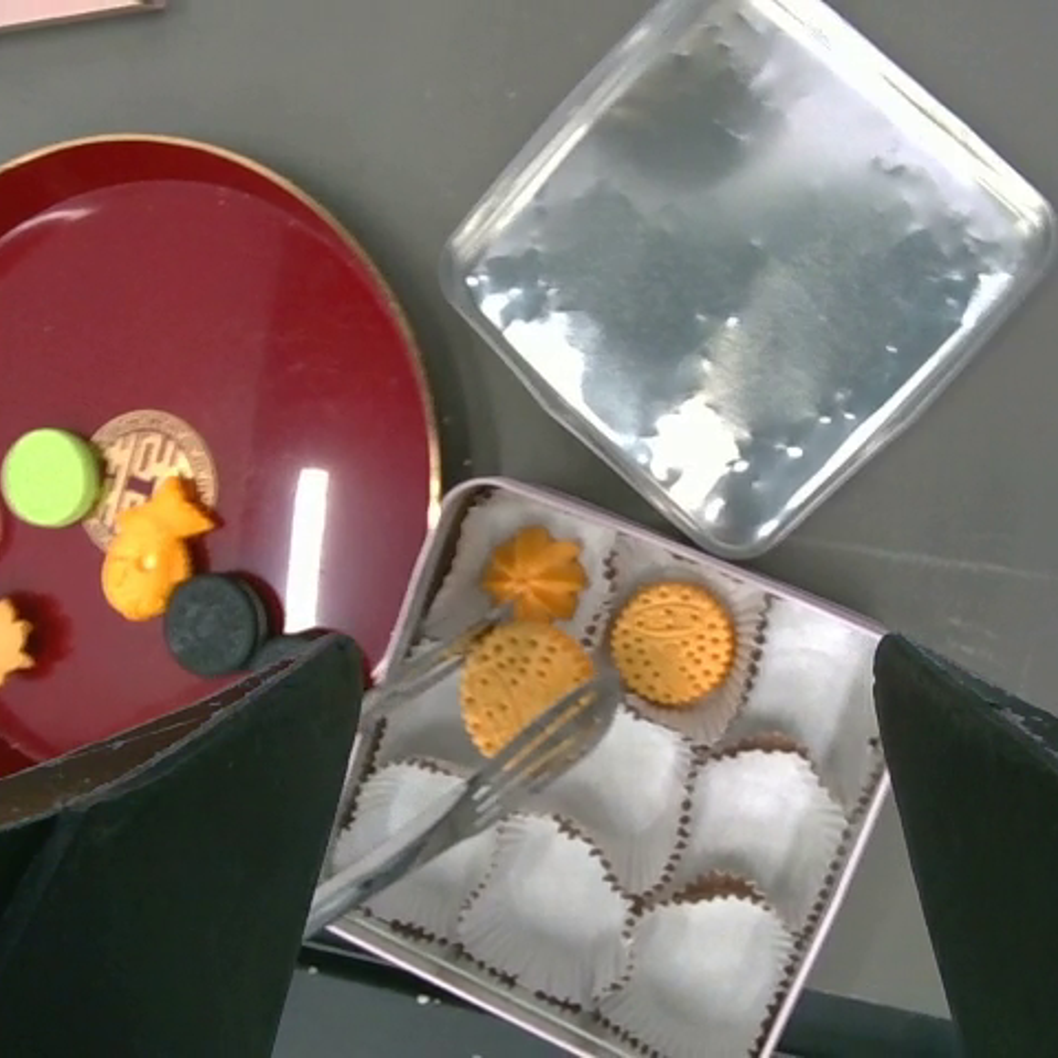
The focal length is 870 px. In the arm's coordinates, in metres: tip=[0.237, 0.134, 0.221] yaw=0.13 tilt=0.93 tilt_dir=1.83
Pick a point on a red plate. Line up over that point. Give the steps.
Red plate: pixel (124, 274)
Spot straight below the gripper: (703, 613)
Gap right in the image ~ -0.267 m
Gap up in the image ~ 0.152 m
Image right, in the arm's axes = (cos(yaw), sin(yaw)) = (cos(0.13), sin(0.13)) = (0.992, 0.130)
Image up, in the arm's axes = (-sin(yaw), cos(yaw)) = (-0.130, 0.992)
Move = gap right * image right + gap up * image up = -0.267 * (0.992, 0.130) + 0.152 * (-0.130, 0.992) = (-0.285, 0.116) m
Target = tip + move = (0.237, 0.134) + (-0.285, 0.116) = (-0.048, 0.250) m
Length of the move = sqrt((-0.285)**2 + 0.116**2) = 0.308 m
Lined up before moving (within 0.02 m)? 0.308 >= 0.02, so no
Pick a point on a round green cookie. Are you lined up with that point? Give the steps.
Round green cookie: pixel (51, 479)
Spot straight below the gripper: (703, 613)
Gap right in the image ~ -0.297 m
Gap up in the image ~ 0.057 m
Image right, in the arm's axes = (cos(yaw), sin(yaw)) = (cos(0.13), sin(0.13)) = (0.992, 0.130)
Image up, in the arm's axes = (-sin(yaw), cos(yaw)) = (-0.130, 0.992)
Move = gap right * image right + gap up * image up = -0.297 * (0.992, 0.130) + 0.057 * (-0.130, 0.992) = (-0.302, 0.018) m
Target = tip + move = (0.237, 0.134) + (-0.302, 0.018) = (-0.065, 0.152) m
Length of the move = sqrt((-0.302)**2 + 0.018**2) = 0.303 m
Lined up (within 0.02 m)? 0.303 >= 0.02, so no
